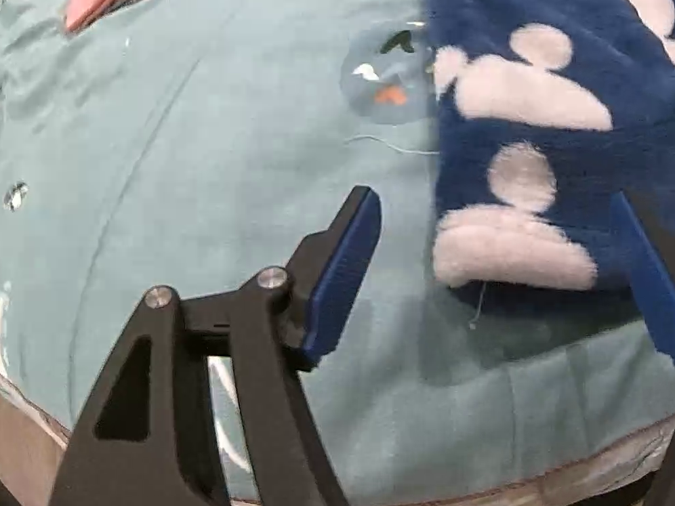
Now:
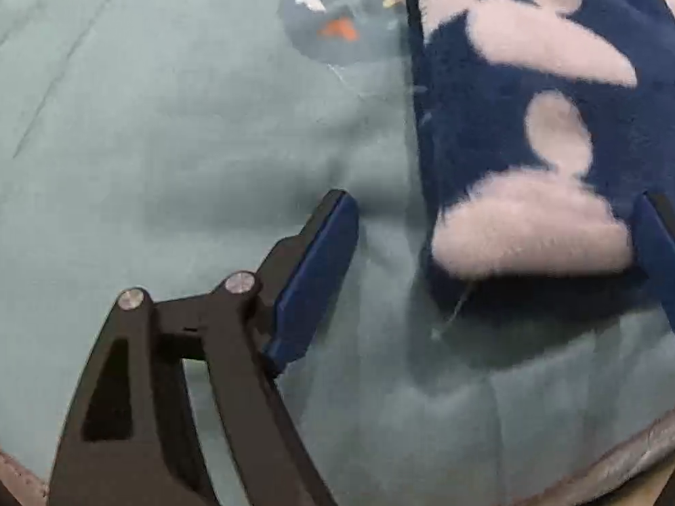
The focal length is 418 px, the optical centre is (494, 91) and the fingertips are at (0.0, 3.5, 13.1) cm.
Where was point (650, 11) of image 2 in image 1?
[645, 57]
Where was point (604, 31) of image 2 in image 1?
[588, 82]
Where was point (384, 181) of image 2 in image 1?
[412, 215]
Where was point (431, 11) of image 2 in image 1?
[438, 78]
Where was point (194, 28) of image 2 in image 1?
[266, 96]
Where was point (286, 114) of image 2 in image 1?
[347, 166]
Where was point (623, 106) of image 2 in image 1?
[594, 149]
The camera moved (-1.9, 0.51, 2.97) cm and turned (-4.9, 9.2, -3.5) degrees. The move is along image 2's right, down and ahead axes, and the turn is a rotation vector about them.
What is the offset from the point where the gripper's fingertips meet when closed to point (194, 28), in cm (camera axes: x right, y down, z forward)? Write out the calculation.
Match in image 1: (266, 96)
Lens distortion: too large to triangulate
Depth by eye ≈ 12.6 cm
Right of the camera ≈ -11.3 cm
Down from the camera ≈ -2.4 cm
From the fingertips = (right, down, depth) - fingertips = (-11.3, -2.4, 12.6) - (0.0, 3.5, 13.1) = (-11.3, -5.9, -0.5) cm
Between the fingers? no
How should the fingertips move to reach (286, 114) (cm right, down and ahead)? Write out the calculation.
Match in image 1: (347, 166)
Lens distortion: too large to triangulate
Depth by eye ≈ 11.7 cm
Right of the camera ≈ -6.4 cm
Down from the camera ≈ 0.7 cm
From the fingertips = (right, down, depth) - fingertips = (-6.4, 0.7, 11.7) - (0.0, 3.5, 13.1) = (-6.4, -2.8, -1.4) cm
Between the fingers? no
